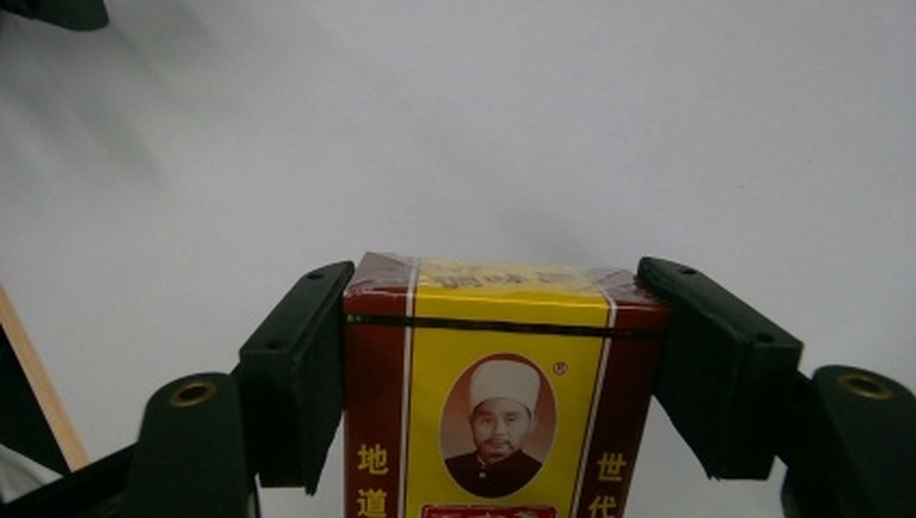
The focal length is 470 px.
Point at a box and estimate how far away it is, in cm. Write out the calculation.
Location: (504, 350)
Edges: (346, 385), (651, 385)
Apparent size = 651 - 346 = 305 px
Physical size ≈ 5.4 cm
Depth = focal length · physical size / apparent size = 470 · 5.4 / 305 = 8.3 cm
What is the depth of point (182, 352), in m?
0.178
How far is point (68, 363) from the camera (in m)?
0.177
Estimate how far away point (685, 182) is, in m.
0.199
